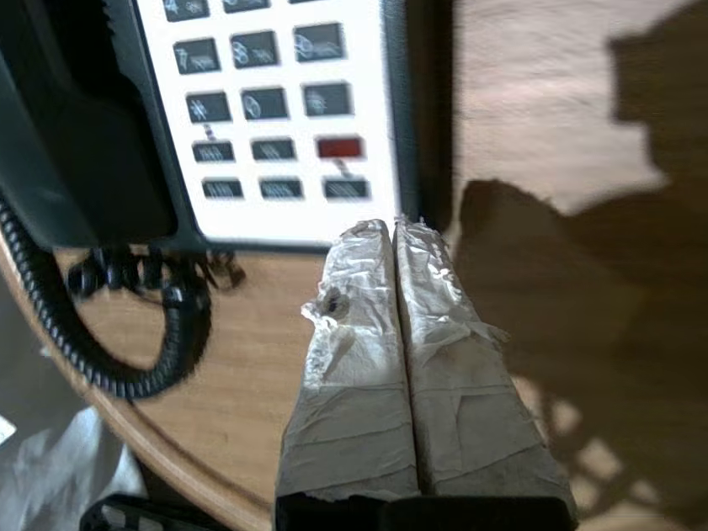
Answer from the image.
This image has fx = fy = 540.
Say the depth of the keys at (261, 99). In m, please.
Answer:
0.15 m
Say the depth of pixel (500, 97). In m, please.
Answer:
0.16 m
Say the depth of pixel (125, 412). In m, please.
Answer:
0.28 m
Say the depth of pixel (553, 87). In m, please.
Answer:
0.16 m
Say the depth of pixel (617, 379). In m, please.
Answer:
0.18 m
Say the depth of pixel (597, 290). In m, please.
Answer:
0.17 m
